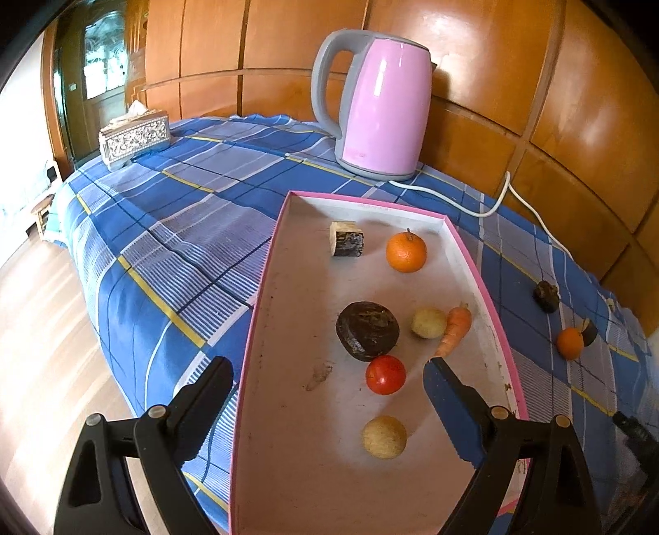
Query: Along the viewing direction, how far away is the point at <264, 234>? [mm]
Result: About 253 millimeters.
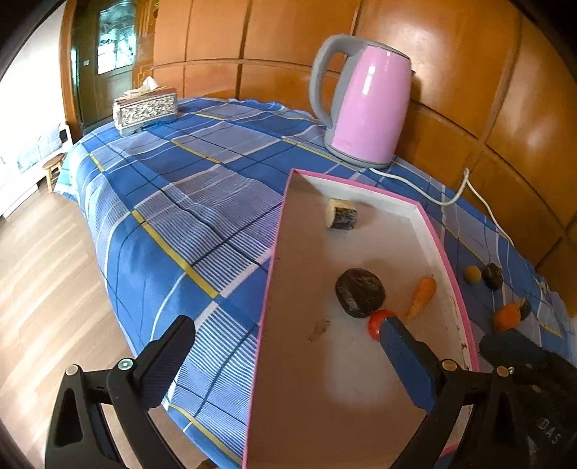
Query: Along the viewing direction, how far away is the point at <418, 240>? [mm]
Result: About 257 millimeters.
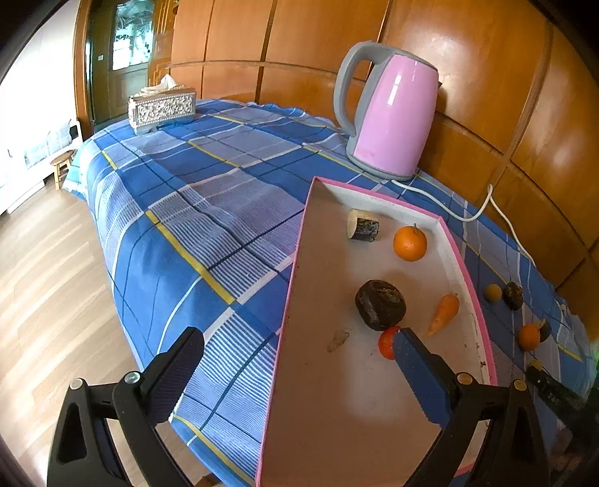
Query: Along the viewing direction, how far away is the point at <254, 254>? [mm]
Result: About 207 millimeters.
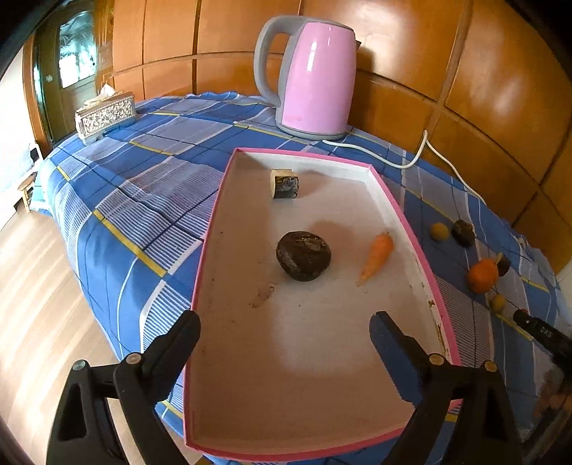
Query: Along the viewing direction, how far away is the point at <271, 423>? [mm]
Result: About 106 millimeters.
